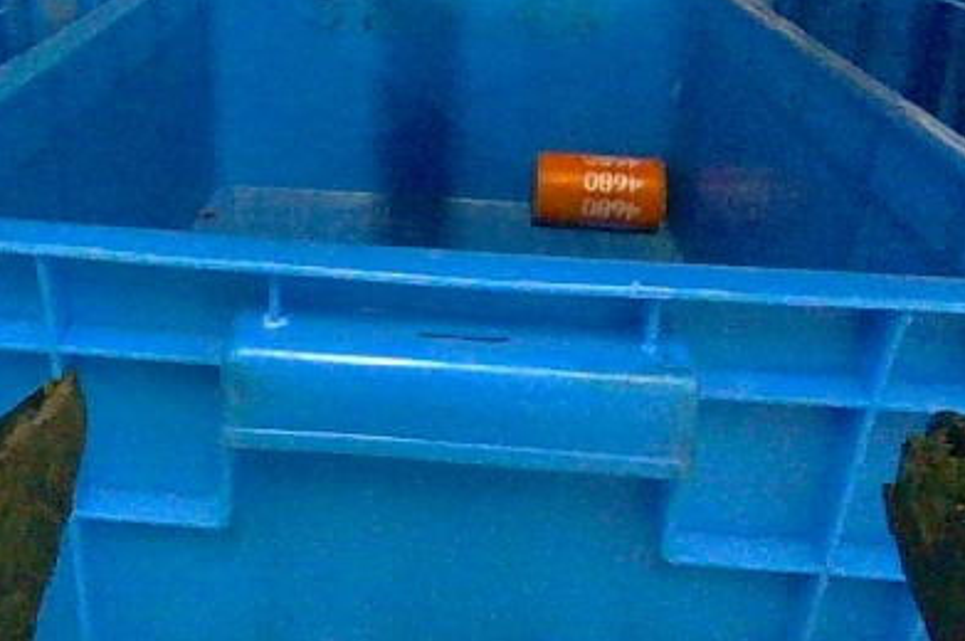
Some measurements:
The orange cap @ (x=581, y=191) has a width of 0.044 m.
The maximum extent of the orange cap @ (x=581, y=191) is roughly 0.079 m.
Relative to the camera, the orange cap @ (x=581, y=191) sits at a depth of 0.601 m.
